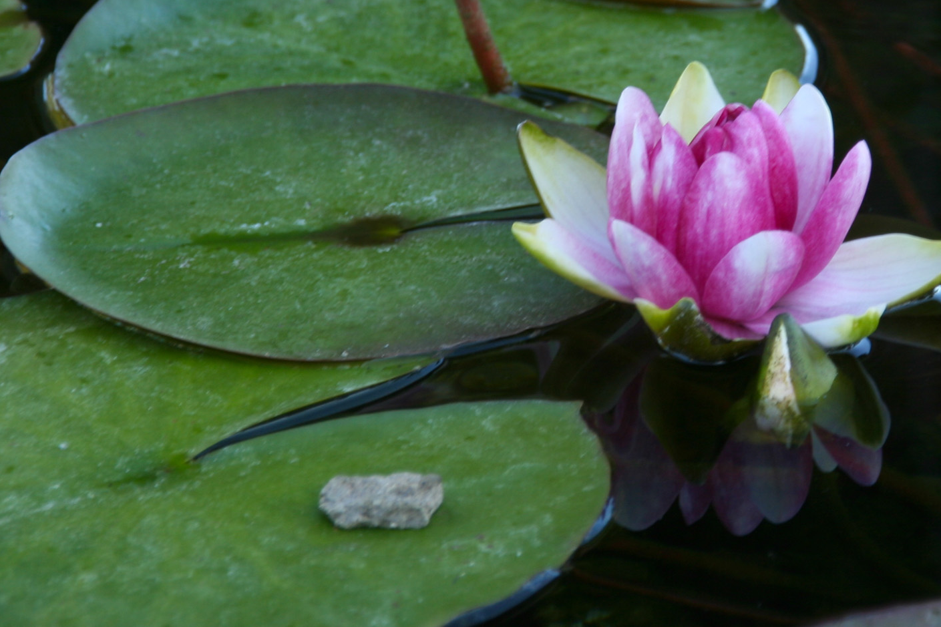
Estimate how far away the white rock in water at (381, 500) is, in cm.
179.4
